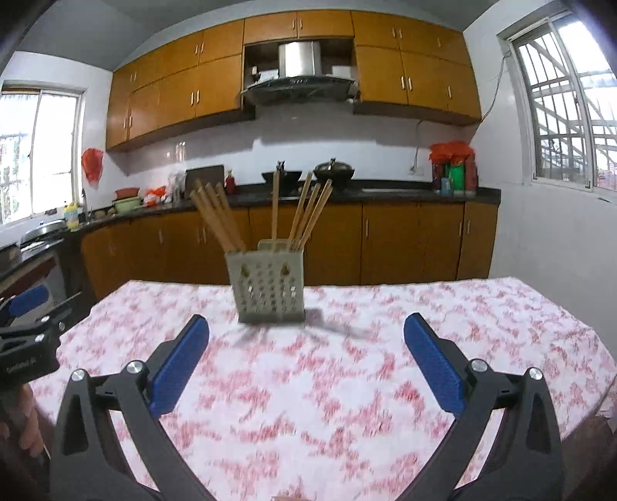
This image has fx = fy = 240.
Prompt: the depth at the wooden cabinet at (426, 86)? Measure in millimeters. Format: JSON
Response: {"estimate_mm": 1354}

